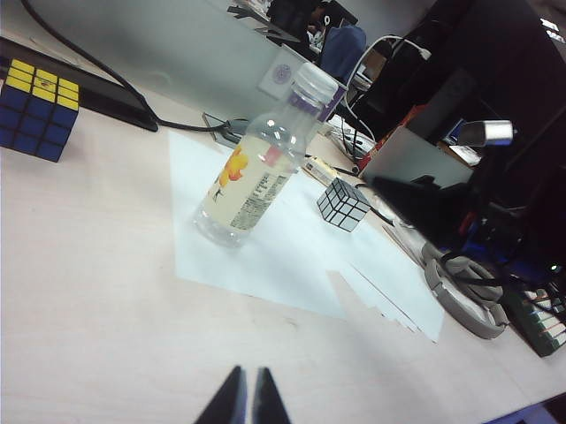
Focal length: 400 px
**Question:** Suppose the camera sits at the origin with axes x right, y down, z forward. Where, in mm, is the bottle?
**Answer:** -21, -55, 382

